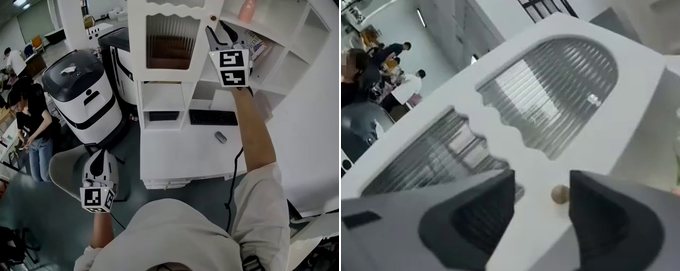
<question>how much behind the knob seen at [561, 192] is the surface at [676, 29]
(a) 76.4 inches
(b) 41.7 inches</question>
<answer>a</answer>
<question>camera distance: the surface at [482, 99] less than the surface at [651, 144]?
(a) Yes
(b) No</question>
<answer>a</answer>
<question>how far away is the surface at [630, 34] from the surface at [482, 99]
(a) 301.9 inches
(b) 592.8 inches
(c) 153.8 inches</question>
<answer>c</answer>
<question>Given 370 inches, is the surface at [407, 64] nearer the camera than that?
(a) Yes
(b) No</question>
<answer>a</answer>
